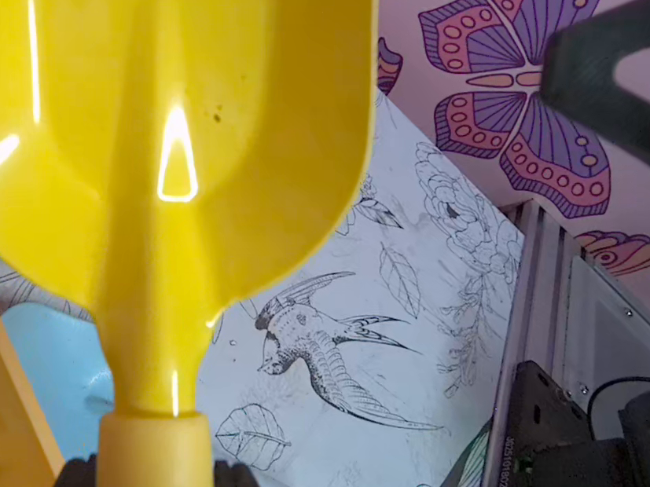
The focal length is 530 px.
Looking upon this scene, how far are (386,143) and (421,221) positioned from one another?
3.01 inches

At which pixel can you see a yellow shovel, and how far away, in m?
[158, 14], 0.085 m

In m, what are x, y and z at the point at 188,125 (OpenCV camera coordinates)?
(-0.024, -0.019, 0.090)

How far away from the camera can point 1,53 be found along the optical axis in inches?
2.90

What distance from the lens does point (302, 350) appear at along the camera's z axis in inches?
14.23

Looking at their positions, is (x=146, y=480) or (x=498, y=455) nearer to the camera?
(x=146, y=480)

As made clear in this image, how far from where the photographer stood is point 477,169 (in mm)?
645

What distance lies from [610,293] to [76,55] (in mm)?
656

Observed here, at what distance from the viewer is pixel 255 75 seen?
94 mm

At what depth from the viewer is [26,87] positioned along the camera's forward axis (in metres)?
0.079

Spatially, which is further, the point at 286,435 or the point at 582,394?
the point at 582,394

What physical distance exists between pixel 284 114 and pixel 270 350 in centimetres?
26.5

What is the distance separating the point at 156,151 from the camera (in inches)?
3.43

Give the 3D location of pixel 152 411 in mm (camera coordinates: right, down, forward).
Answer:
(-24, 22, 72)

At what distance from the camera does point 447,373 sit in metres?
0.448

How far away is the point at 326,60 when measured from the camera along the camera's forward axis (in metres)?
0.091

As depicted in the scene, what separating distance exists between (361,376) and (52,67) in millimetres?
333

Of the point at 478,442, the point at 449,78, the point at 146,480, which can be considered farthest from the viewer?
the point at 449,78
